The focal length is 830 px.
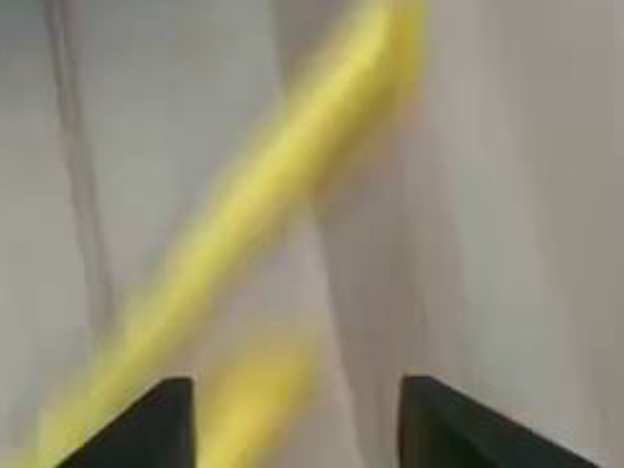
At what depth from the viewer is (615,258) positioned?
0.595 ft

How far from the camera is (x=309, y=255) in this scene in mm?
171

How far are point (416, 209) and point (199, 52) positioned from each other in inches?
2.23

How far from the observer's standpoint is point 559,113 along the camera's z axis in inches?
7.32

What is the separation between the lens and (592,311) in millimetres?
178

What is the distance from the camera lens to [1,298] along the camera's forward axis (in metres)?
0.159

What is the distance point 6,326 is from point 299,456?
0.064 metres

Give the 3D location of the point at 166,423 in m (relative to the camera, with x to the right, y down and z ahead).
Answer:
(-0.016, 0.021, 0.088)

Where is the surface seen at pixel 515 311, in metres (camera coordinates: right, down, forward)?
(0.041, 0.016, 0.176)

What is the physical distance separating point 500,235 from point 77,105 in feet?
0.304

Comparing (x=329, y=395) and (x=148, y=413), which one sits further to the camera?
(x=329, y=395)

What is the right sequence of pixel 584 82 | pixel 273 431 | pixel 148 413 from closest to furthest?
pixel 148 413, pixel 273 431, pixel 584 82

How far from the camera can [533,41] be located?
18.8 cm

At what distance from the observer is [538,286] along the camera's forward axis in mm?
178

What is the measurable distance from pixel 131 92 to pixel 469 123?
0.072 m

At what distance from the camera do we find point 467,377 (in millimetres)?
171

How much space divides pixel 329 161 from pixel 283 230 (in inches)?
0.70

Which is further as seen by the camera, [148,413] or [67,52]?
[67,52]

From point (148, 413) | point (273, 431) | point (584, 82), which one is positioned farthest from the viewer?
point (584, 82)

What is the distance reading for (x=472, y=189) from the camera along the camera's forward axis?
0.179 meters

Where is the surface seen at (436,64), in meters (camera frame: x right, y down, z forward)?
(0.026, -0.036, 0.184)
